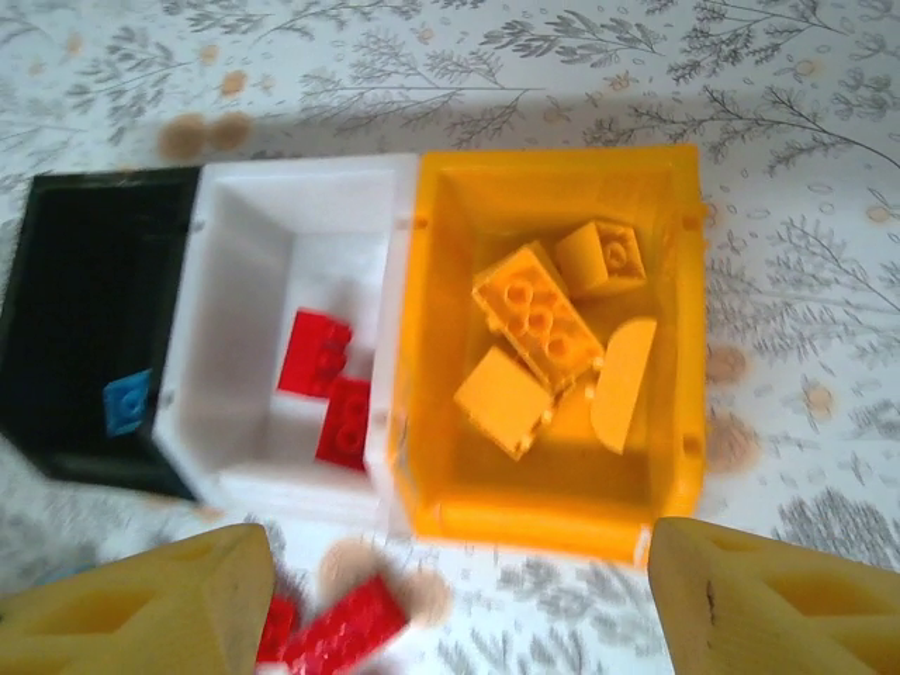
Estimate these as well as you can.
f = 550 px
**how far in front of the tool tip is the orange bin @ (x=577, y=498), along the approach
(in inches) Answer in a sentence.**
It's 5.6 inches.

**Which way must you shift to be aligned with the orange bin: left or right? Tell me briefly.**
From what I can see, right.

